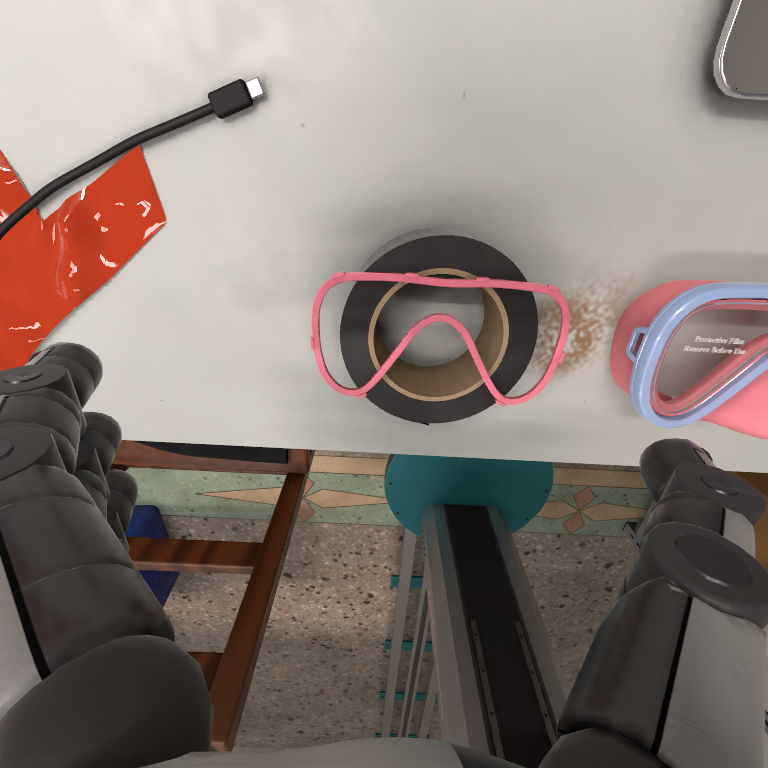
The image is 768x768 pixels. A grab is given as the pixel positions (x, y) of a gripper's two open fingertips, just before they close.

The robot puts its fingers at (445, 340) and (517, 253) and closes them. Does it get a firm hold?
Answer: Yes

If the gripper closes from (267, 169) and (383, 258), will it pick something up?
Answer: No

